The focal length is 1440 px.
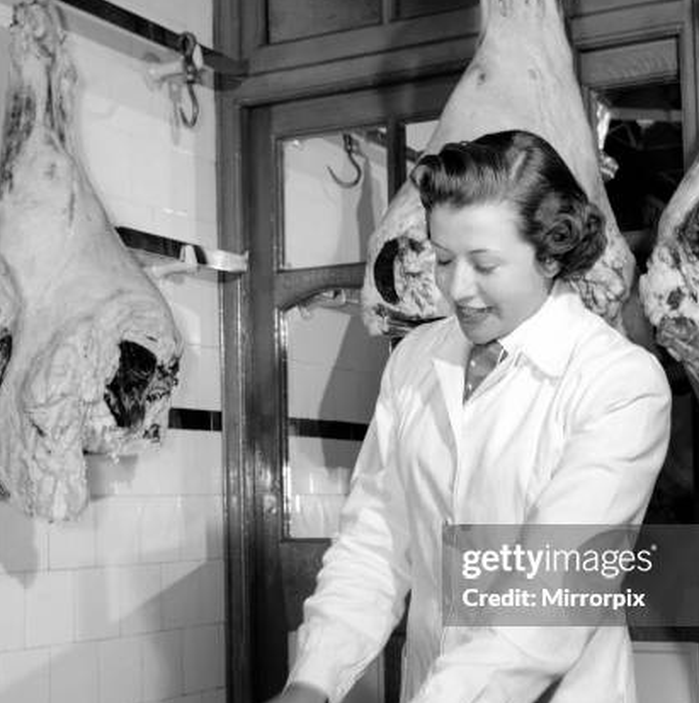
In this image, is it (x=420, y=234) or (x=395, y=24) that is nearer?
(x=420, y=234)

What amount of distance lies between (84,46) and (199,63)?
0.34 m

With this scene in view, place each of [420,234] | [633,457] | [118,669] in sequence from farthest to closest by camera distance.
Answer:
1. [118,669]
2. [420,234]
3. [633,457]

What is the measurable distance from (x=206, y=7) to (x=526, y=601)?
2692 millimetres

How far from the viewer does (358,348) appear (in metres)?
4.15

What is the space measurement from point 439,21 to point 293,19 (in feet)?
1.64

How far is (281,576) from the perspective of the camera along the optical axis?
4160 mm

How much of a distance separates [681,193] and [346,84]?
155cm

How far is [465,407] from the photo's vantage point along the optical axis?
2.49 m

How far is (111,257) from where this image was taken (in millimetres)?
3297

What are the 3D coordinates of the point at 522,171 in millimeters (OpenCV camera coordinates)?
(281, -292, 2341)

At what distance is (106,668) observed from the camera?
149 inches

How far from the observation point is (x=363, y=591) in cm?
250

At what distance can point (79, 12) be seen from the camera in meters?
3.82

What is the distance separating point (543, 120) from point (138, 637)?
1783mm

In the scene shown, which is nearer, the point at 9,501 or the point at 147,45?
the point at 9,501

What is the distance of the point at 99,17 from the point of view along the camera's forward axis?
12.2ft

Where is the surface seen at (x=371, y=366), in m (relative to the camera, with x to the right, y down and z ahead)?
(0.06, 0.04, 4.13)

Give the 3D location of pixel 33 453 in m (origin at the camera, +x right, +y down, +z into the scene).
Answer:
(-0.67, 0.21, 3.02)

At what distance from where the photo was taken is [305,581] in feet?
13.5

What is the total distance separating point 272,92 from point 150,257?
2.15 ft

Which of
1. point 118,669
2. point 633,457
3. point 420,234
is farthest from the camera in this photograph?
point 118,669
